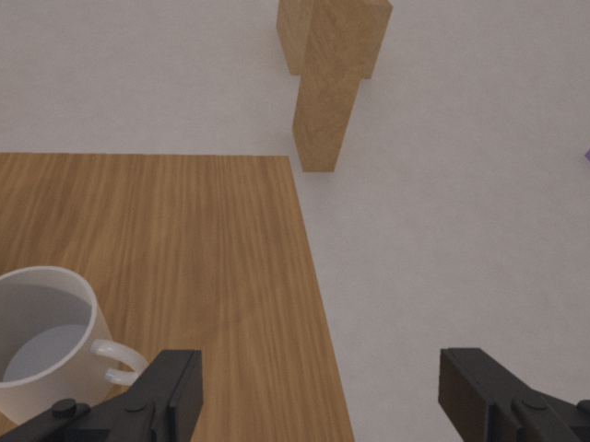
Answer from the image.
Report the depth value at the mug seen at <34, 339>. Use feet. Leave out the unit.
1.1

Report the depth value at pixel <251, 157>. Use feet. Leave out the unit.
1.8

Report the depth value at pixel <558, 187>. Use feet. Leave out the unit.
6.8

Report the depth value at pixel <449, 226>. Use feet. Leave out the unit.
5.8

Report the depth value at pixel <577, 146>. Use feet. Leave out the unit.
7.8

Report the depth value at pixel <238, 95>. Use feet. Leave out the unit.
7.3

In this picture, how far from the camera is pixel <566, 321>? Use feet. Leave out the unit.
5.0

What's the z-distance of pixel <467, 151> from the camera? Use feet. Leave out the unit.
7.2

